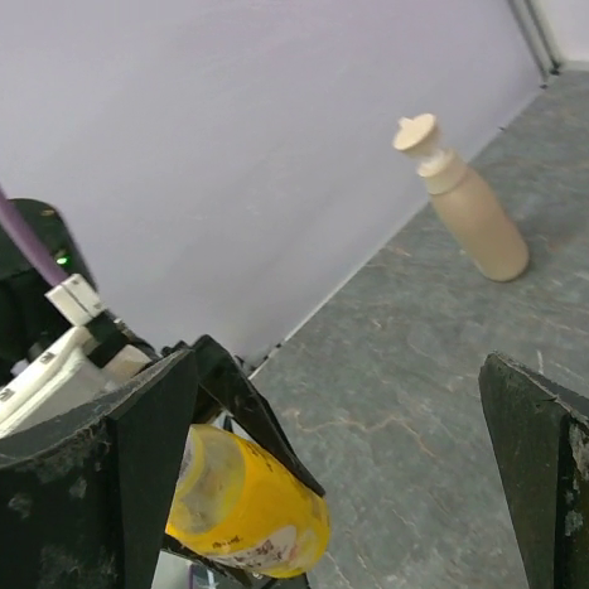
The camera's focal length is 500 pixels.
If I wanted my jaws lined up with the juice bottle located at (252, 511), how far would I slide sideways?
Left by 4.1 cm.

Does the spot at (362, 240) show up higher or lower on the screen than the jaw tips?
Higher.

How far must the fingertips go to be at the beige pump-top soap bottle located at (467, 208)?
About 40.0 cm.

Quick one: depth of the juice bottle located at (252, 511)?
About 22.8 cm.

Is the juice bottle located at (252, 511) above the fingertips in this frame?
No.

